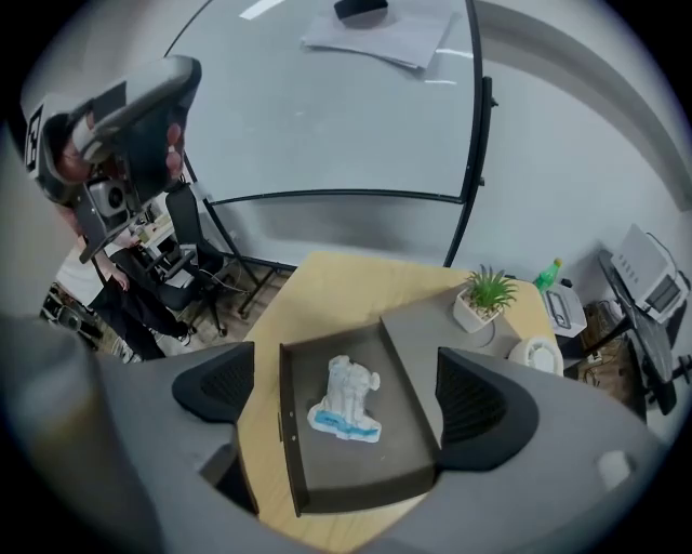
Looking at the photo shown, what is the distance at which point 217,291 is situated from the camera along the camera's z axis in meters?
1.139

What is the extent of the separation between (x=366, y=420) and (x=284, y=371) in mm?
132

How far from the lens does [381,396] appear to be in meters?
0.198

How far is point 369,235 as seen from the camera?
0.911 m

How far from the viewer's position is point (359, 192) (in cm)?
46.7

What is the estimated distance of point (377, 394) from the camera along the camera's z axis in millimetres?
201

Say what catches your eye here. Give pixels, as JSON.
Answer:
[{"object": "box", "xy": [368, 476]}]

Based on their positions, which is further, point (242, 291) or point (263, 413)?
point (242, 291)

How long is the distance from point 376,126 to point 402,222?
0.524m

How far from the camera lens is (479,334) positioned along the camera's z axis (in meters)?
0.185

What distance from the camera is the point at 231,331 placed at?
1.048 metres

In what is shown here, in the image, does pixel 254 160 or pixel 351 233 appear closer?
pixel 254 160

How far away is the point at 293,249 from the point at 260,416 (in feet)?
3.717

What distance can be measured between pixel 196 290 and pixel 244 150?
1025mm

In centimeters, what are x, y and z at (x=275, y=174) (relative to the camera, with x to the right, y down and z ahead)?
(-25.2, -34.9, 49.9)

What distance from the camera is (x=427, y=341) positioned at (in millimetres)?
201

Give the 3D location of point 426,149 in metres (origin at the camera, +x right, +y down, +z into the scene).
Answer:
(0.197, -0.304, 0.322)

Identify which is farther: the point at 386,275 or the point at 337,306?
the point at 386,275
